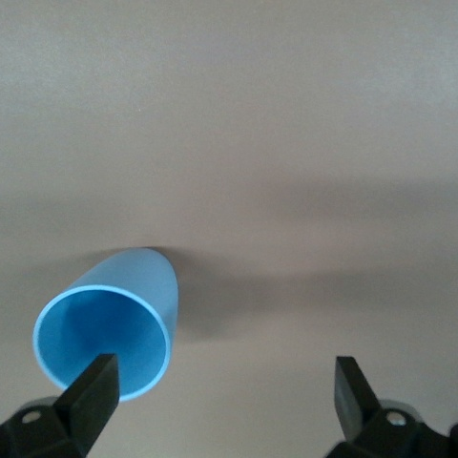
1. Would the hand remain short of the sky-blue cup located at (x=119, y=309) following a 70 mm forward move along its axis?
Yes.
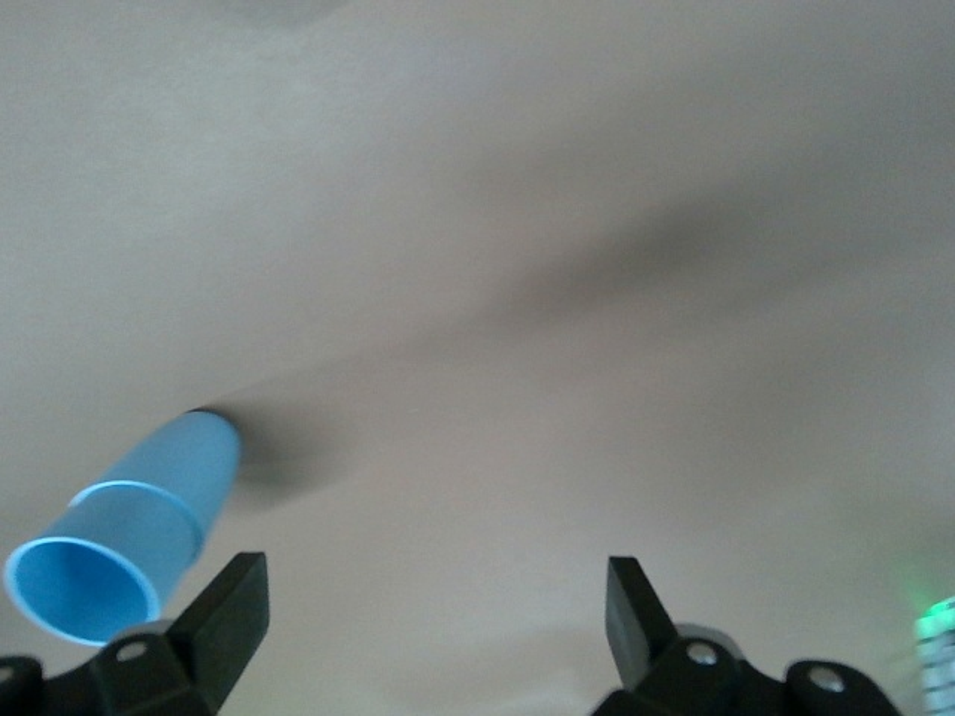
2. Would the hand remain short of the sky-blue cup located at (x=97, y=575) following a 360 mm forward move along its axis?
No.
